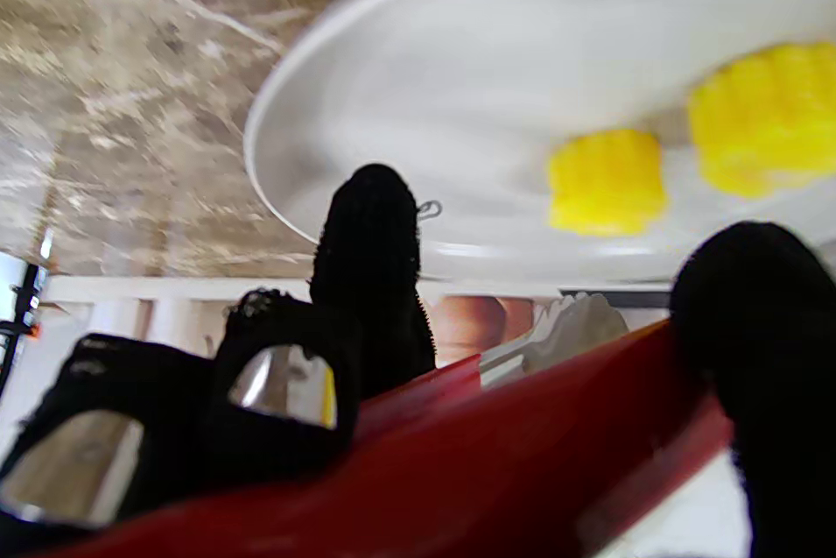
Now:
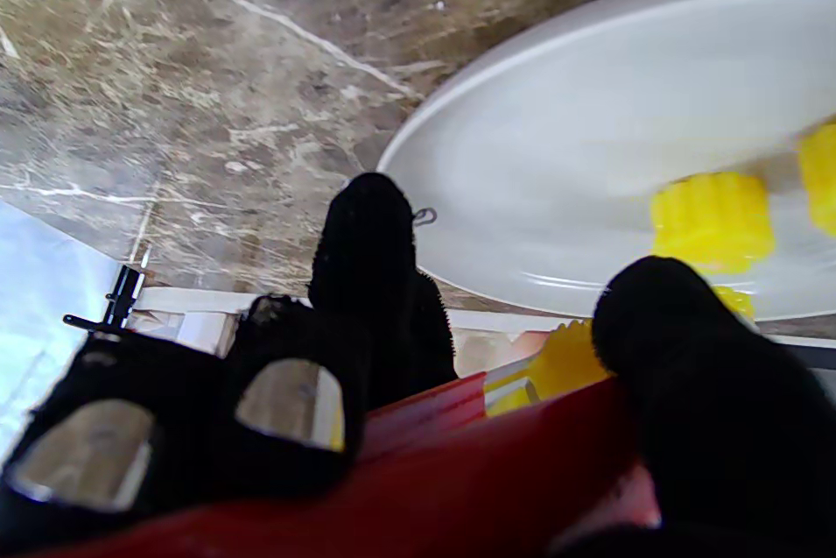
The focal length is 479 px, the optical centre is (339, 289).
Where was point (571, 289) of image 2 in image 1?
[476, 256]
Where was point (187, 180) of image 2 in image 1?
[52, 160]
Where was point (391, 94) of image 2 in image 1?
[258, 50]
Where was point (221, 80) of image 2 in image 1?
[54, 37]
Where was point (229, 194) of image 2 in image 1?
[105, 173]
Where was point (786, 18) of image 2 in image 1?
out of view
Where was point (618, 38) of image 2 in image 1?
out of view
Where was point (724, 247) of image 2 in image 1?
[620, 208]
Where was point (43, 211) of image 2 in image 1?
out of view
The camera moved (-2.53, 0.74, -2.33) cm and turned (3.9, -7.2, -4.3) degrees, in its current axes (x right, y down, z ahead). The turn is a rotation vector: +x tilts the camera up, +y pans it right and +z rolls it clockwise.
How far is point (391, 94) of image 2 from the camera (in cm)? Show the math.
Same point in image 1: (258, 50)
Lens distortion: small
With the camera's turn undone = (258, 50) rotated by (-3.9, 7.2, 4.3) degrees = (337, 89)
Shift in x = 337 − 391 = -54 px
Pixels from centre = 337 − 339 = -2 px
Depth = (focal length × move right − pixels from centre × move ahead) / shift = (479 × (-2.53) − (-2) × (-2.33)) / (-54) = (-1211.87 − 4.66) / (-54) = -1216.53 / (-54) = 22.5 cm
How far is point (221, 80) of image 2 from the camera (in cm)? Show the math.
Same point in image 1: (54, 37)
Lens distortion: small
With the camera's turn undone = (54, 37) rotated by (-3.9, 7.2, 4.3) degrees = (154, 74)
Shift in x = 154 − 221 = -67 px
Pixels from centre = 154 − 339 = -185 px
Depth = (focal length × move right − pixels from centre × move ahead) / shift = (479 × (-2.53) − (-185) × (-2.33)) / (-67) = (-1211.87 − 431.05) / (-67) = -1642.92 / (-67) = 24.5 cm
